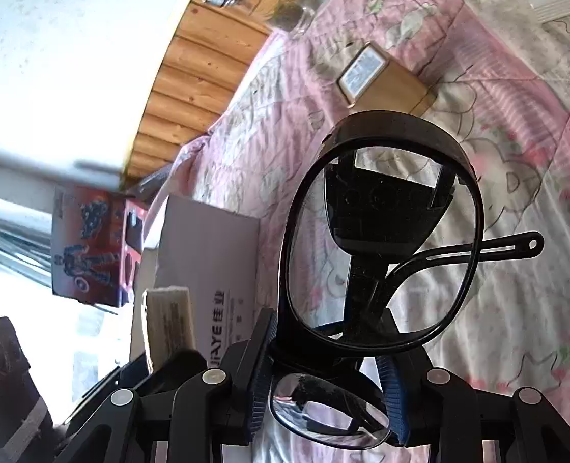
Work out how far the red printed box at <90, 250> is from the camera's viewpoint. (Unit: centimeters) Maybe 104.1 cm.
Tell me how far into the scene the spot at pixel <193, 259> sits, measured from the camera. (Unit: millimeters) It's about 342 mm away.
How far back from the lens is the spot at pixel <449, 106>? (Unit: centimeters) It's 18.1 cm away.
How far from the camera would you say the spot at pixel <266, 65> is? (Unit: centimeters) It's 58.4 cm away.
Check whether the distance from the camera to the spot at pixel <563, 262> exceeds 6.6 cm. Yes
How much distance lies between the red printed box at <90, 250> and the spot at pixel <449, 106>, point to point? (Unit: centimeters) Roughly 123.0 cm in a straight line.
